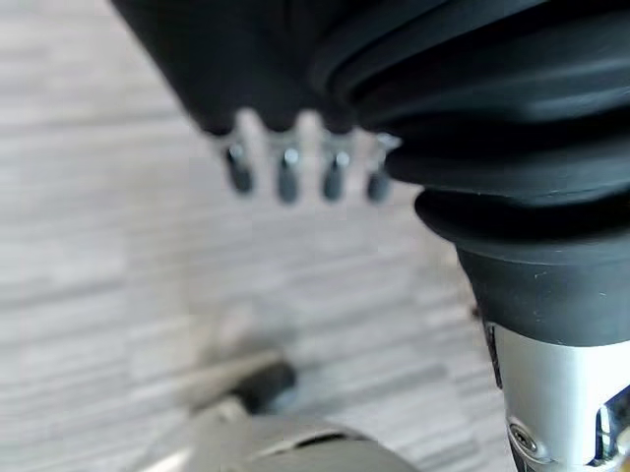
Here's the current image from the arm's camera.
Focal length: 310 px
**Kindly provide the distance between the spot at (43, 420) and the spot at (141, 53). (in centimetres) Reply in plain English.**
The spot at (43, 420) and the spot at (141, 53) sit about 75.7 cm from each other.

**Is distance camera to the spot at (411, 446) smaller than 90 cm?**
Yes

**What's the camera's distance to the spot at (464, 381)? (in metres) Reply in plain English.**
Looking through the camera, the spot at (464, 381) is about 0.557 m away.

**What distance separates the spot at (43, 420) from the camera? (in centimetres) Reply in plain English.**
Measured from the camera, the spot at (43, 420) is 43.7 cm away.

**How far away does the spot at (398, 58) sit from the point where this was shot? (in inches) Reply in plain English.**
Relative to the camera, the spot at (398, 58) sits at a depth of 2.6 in.

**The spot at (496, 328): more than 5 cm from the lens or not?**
Yes

